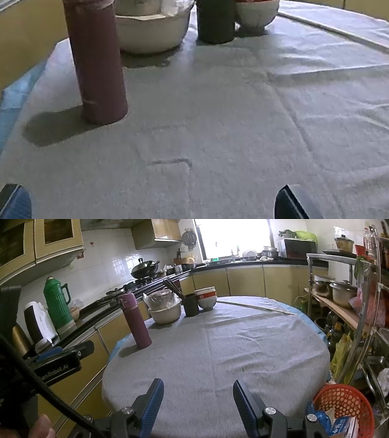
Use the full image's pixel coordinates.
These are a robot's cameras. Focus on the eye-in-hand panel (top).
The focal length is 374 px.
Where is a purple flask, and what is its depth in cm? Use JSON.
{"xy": [94, 43], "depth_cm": 45.6}
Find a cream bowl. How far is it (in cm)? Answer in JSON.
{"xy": [151, 31], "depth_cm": 64.1}
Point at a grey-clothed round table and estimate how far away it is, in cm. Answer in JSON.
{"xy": [273, 159], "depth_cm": 42.5}
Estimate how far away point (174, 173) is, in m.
0.419
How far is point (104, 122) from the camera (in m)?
0.511
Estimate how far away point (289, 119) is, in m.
0.487
